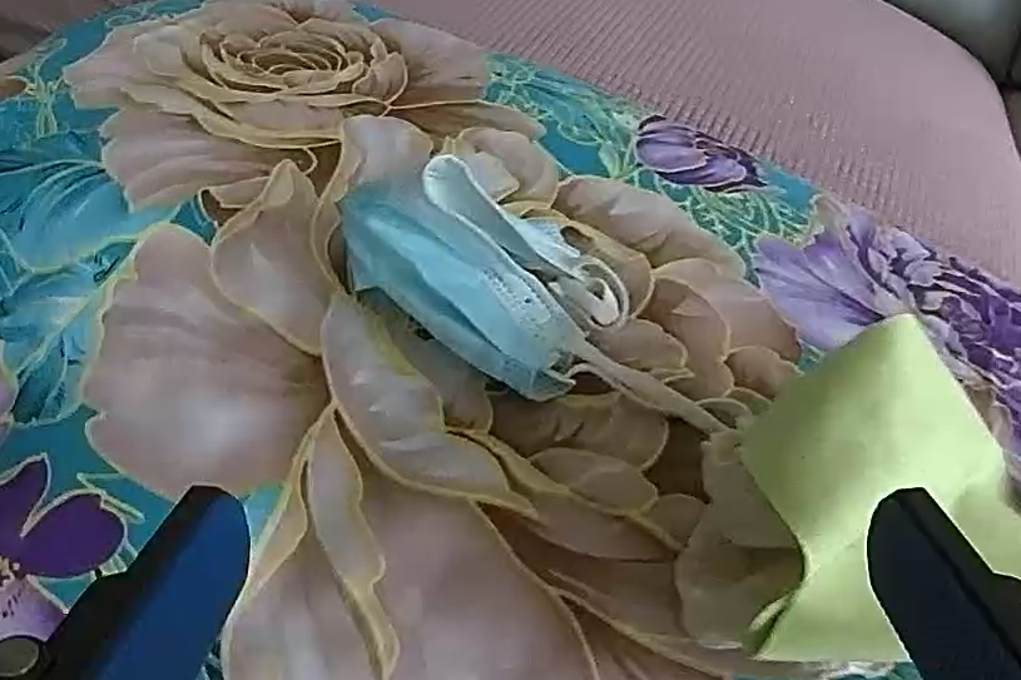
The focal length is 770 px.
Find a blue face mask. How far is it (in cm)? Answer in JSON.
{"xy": [496, 284], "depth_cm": 25.1}
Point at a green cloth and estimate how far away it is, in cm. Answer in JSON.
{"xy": [880, 421], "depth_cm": 16.5}
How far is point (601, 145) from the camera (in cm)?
38.4
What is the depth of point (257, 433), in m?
0.22
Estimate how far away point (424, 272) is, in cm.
24.3
